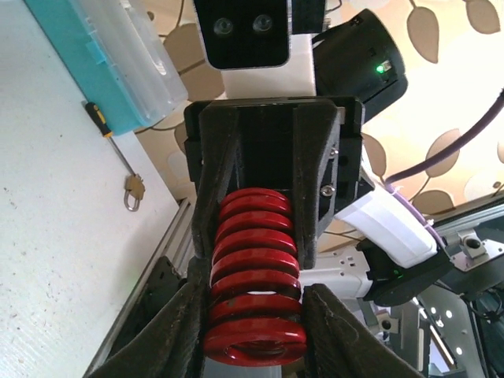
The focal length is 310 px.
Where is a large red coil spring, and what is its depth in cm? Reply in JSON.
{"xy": [256, 331], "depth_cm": 7.6}
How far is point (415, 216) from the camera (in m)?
0.395
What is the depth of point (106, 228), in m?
0.452
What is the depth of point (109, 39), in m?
0.475
